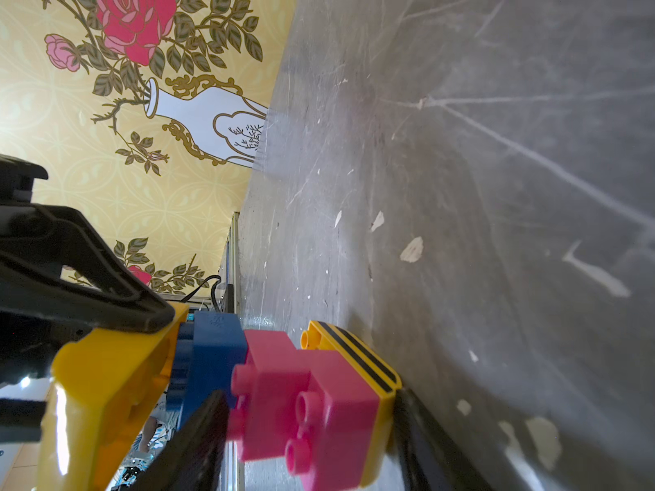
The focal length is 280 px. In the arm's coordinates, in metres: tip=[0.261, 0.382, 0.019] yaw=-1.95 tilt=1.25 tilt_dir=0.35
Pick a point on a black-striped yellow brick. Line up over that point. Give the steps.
Black-striped yellow brick: at (357, 362)
Where the gripper would land: (310, 404)
Gap right in the picture ≈ 0.011 m
Gap up in the picture ≈ 0.013 m
Picture right, in the arm's axes = (cos(yaw), sin(yaw)) = (cos(-1.95), sin(-1.95)) = (-0.370, -0.929)
Picture up, in the arm's axes = (-sin(yaw), cos(yaw)) = (0.929, -0.370)
Move = gap right · picture right + gap up · picture up = 0.011 · (-0.370, -0.929) + 0.013 · (0.929, -0.370) = (0.008, -0.015) m
New position = tip + move = (0.261, 0.382) + (0.008, -0.015) = (0.269, 0.367) m
Length of the move = √(0.008² + (-0.015)²) = 0.017 m
Lined up to begin with (within 0.02 m)? 0.017 < 0.02, so yes
